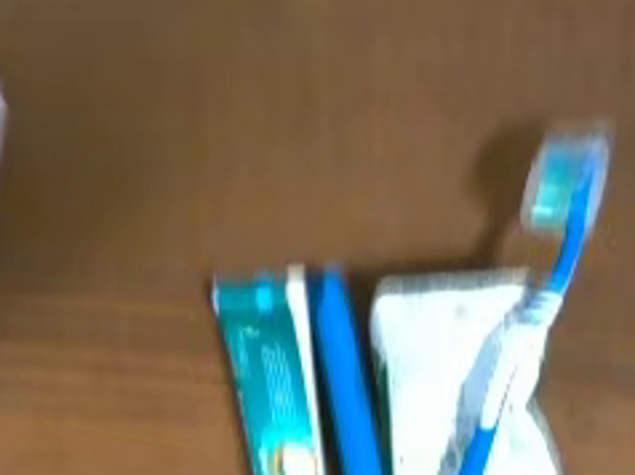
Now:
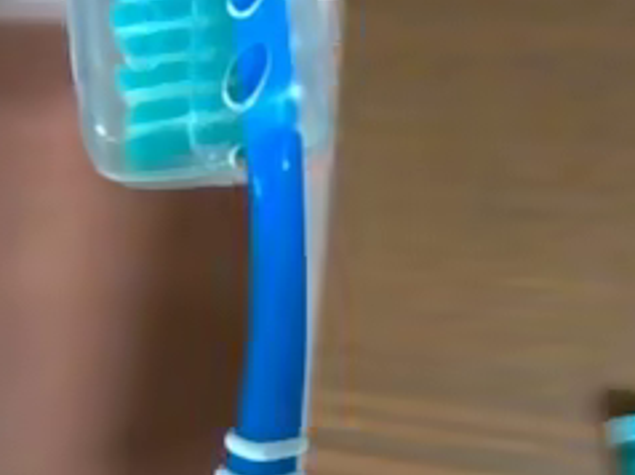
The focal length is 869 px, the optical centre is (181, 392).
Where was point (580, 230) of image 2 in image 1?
[193, 170]
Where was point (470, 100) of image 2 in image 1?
[114, 85]
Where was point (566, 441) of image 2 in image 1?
[190, 320]
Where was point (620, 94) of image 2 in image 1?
[218, 79]
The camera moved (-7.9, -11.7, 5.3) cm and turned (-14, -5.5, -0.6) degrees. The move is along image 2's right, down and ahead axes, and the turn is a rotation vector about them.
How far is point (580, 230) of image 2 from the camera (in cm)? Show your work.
In image 1: (193, 170)
Lens distortion: small
Without the rotation = (193, 170) rotated by (14, 5.5, 0.6) degrees = (286, -78)
Shift in y = -78 - 230 = -308 px
Pixels from centre = -78 - 392 = -470 px
Depth = (focal length * move down - pixels from centre * move ahead) / shift = (869 * (-11.7) - (-470) * 5.3) / (-308) = (-10167.3 - (-2491)) / (-308) = -7676.3 / (-308) = 24.9 cm
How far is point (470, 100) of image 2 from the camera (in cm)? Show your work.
In image 1: (114, 85)
Lens distortion: small
Without the rotation = (114, 85) rotated by (14, 5.5, 0.6) degrees = (200, -181)
Shift in y = -181 - 100 = -281 px
Pixels from centre = -181 - 392 = -573 px
Depth = (focal length * move down - pixels from centre * move ahead) / shift = (869 * (-11.7) - (-573) * 5.3) / (-281) = (-10167.3 - (-3036.9)) / (-281) = -7130.4 / (-281) = 25.4 cm
